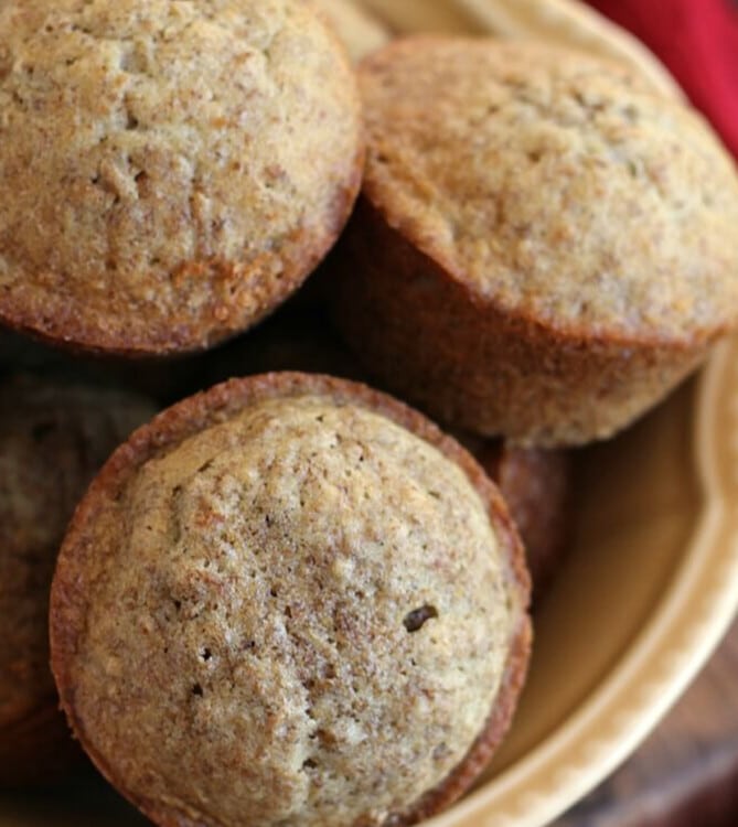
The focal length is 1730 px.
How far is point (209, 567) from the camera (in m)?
0.218
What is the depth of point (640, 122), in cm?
26.0
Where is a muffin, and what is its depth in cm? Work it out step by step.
Location: (534, 502)
Endpoints: (516, 447), (545, 592)
Size in pixels = √((545 - 516)² + (592 - 447)²) = 148 px
True size ≈ 2.4 cm
Distance = focal length × true size / size in pixels = 1730 × 2.4 / 148 = 28.1 cm
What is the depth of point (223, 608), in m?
0.217
